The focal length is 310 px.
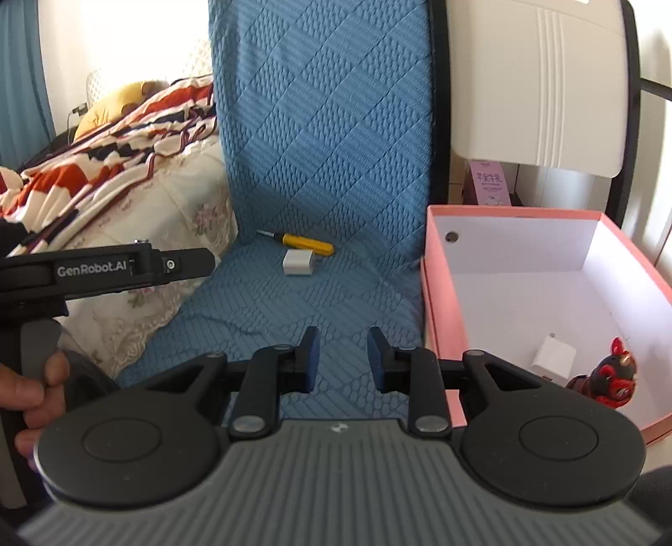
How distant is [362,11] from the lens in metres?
0.29

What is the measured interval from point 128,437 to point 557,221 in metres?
0.49

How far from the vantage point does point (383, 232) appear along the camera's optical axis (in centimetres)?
45.6

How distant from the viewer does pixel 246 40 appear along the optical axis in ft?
1.19

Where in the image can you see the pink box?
[437, 318]

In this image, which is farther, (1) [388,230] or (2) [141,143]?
(2) [141,143]

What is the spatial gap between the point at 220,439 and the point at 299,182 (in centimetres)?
43.5

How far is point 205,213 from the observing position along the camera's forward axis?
48.1 centimetres

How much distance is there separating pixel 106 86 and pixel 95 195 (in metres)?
1.80

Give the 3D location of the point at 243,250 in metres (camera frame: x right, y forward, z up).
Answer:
(-0.181, 0.547, 0.022)

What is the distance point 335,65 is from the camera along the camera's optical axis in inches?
13.51

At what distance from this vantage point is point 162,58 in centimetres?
116.0

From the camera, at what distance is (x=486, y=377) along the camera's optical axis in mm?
71

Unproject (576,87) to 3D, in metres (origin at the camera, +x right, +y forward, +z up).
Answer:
(0.284, 0.251, 0.212)

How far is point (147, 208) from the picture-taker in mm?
402

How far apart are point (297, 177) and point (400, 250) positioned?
18.8cm

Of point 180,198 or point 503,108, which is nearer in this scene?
point 503,108

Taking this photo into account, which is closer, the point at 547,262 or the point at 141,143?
the point at 547,262
